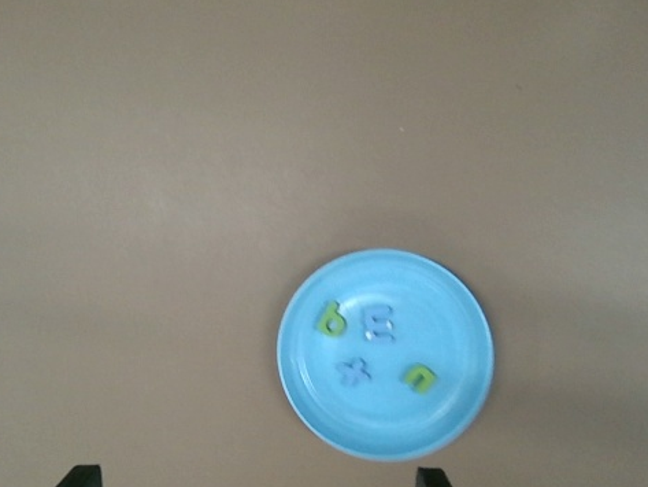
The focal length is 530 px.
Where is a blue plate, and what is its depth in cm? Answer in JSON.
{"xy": [387, 355], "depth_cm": 51.9}
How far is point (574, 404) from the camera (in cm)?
49.8
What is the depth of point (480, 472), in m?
0.519
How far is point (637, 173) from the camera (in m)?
0.474
